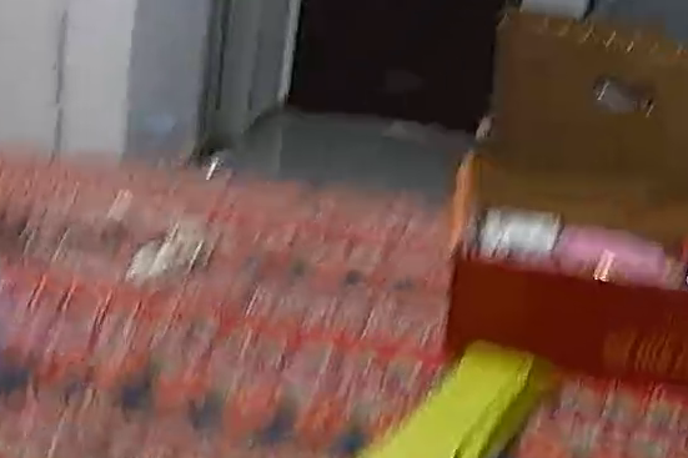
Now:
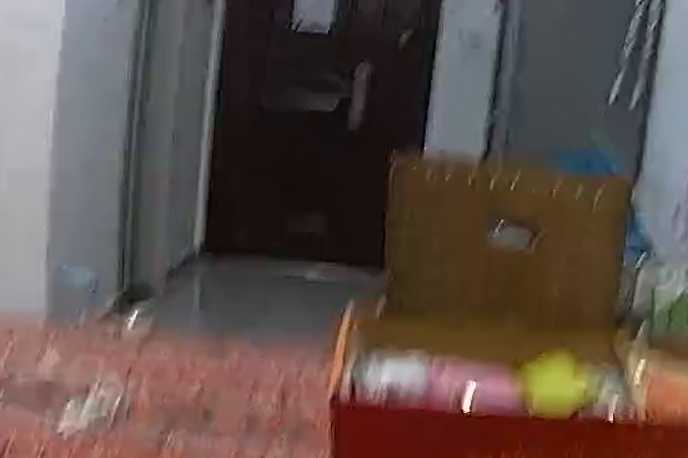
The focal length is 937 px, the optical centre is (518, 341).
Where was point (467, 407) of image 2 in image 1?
[603, 276]
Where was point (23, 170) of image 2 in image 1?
[106, 13]
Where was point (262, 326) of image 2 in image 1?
[345, 181]
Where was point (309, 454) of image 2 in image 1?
[418, 319]
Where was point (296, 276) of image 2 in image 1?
[382, 133]
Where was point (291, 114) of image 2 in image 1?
out of view
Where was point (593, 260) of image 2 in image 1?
out of view
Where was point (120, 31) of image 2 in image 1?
out of view
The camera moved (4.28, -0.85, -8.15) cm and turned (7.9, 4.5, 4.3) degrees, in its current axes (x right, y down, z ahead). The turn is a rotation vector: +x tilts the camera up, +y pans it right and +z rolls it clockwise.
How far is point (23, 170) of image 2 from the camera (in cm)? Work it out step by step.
Match in image 1: (106, 13)
Lens distortion: too large to triangulate
Depth by eye ≈ 264.3 cm
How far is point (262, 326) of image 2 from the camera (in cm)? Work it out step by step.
Match in image 1: (345, 181)
Lens distortion: small
Without the rotation = (345, 181) rotated by (-7.9, -4.5, -4.3) degrees = (264, 326)
Parallax in x = 264 − 262 = 2 px, too small to triangulate
Depth by eye ≈ 382.8 cm
